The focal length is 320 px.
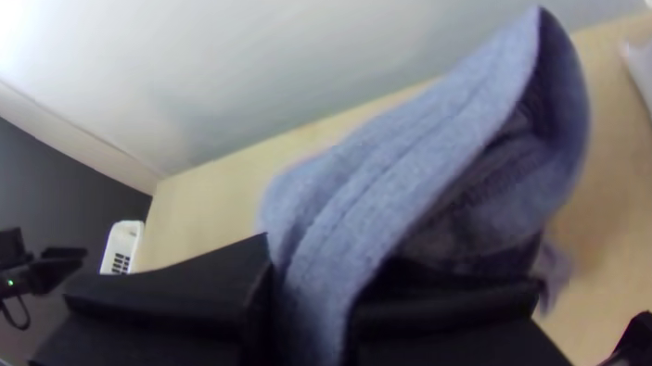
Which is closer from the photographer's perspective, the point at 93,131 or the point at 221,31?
the point at 221,31

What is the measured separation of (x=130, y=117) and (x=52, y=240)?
1.116 meters

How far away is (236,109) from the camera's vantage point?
64.4cm

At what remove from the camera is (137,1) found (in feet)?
1.244

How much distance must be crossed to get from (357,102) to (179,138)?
1.763 feet

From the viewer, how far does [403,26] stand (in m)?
0.387

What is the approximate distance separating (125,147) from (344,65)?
35.37 inches

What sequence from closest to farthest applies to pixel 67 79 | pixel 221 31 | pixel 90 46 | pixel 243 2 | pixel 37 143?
pixel 243 2 → pixel 221 31 → pixel 90 46 → pixel 67 79 → pixel 37 143

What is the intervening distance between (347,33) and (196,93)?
357mm

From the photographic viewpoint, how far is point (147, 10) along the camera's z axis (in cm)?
39.8

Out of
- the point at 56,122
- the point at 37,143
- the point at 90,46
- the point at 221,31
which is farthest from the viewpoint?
the point at 37,143

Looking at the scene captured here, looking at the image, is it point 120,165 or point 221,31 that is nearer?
point 221,31

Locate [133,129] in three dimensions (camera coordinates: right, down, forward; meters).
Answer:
(-0.576, -0.151, 0.819)

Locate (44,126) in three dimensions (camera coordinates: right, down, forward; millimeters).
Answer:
(-1206, -208, 958)

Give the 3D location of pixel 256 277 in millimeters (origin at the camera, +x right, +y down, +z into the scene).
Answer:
(-13, 18, 56)

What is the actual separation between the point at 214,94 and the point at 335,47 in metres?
0.286

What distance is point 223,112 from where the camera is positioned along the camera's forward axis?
66.3 cm

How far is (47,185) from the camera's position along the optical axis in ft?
3.920

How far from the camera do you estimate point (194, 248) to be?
20.34 inches

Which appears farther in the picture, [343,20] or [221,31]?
[221,31]

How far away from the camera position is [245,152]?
521 mm

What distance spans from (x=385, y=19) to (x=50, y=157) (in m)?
1.737

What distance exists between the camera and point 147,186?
1447 mm
